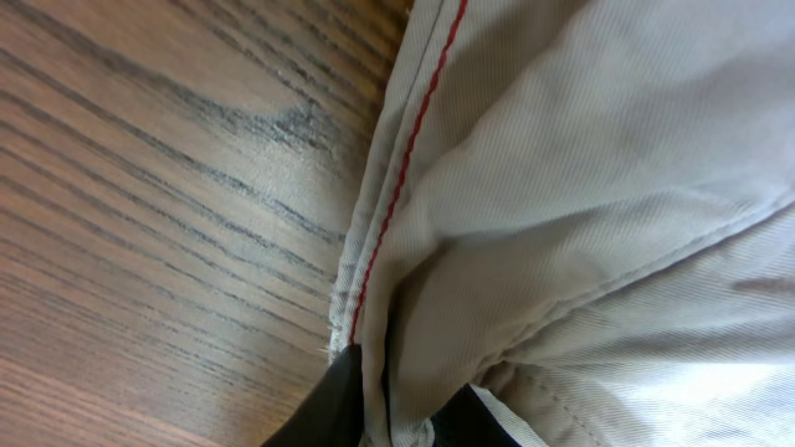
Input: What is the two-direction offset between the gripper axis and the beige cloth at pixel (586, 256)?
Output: right: 4.0 cm, up: 2.9 cm
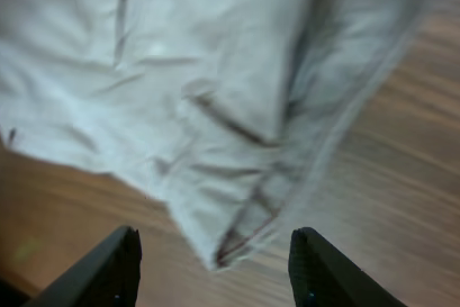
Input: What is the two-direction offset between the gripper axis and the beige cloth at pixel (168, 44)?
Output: left: 3.0 cm, up: 1.4 cm
